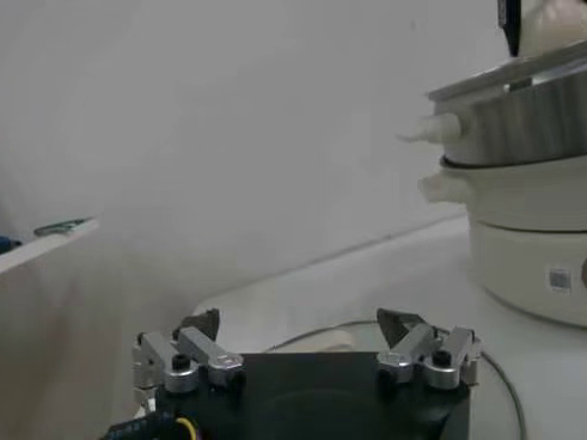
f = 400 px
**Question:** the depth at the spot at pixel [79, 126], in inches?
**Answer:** 27.2 in.

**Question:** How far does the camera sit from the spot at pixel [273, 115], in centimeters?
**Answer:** 68.2 cm.

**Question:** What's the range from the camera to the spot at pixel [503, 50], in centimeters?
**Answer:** 64.7 cm.

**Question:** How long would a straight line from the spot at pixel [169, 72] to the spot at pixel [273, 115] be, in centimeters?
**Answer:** 19.3 cm.

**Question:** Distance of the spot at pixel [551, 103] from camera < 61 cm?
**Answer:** Yep.

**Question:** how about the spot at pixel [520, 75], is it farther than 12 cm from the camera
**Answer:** Yep.

